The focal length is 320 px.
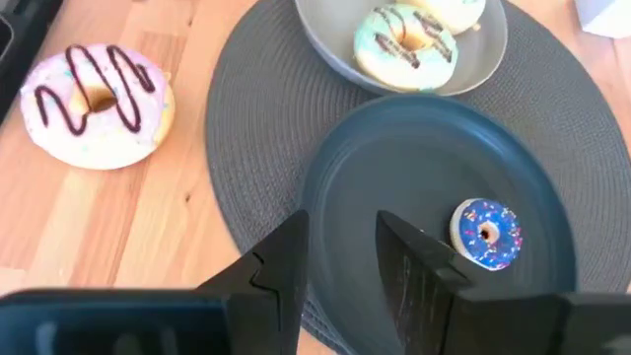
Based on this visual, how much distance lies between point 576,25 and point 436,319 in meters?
0.437

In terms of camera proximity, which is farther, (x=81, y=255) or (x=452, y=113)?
(x=452, y=113)

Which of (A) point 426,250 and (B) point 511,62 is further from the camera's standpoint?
(B) point 511,62

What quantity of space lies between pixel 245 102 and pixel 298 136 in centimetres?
4.8

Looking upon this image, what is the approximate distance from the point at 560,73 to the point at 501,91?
81 mm

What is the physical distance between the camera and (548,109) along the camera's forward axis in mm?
295

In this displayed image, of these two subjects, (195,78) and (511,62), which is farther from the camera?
(511,62)

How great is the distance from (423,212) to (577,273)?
0.108 m

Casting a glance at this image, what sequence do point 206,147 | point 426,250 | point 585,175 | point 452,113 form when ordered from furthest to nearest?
point 585,175 > point 452,113 > point 206,147 > point 426,250

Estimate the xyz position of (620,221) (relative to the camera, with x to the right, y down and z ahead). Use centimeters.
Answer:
(25.8, 3.7, 26.7)

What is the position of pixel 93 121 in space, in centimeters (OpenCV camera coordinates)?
(-13.0, -3.3, 18.6)

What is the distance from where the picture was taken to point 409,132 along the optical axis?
0.248 m

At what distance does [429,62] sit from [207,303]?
0.245 meters

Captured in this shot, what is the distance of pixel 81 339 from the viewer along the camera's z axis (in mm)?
35

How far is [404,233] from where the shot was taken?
87mm

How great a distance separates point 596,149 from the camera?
11.41 inches

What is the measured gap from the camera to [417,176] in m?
0.241

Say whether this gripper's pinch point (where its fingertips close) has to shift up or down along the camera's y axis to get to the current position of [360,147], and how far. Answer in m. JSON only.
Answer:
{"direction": "up", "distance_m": 0.041}

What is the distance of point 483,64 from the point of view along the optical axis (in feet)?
0.909

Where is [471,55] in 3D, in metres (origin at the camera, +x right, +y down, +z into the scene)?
(0.141, -0.110, 0.285)

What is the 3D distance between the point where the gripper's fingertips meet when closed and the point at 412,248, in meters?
0.035

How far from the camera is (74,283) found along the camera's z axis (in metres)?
0.183

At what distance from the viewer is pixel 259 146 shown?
0.753 ft

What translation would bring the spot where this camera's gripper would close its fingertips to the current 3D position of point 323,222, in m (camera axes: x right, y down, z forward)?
(-0.005, 0.011, 0.103)

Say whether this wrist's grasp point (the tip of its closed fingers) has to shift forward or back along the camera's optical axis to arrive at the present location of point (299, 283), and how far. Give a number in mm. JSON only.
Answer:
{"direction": "back", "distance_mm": 25}

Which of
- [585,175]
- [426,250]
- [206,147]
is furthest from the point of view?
[585,175]

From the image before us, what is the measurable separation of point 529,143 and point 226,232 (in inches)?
10.38
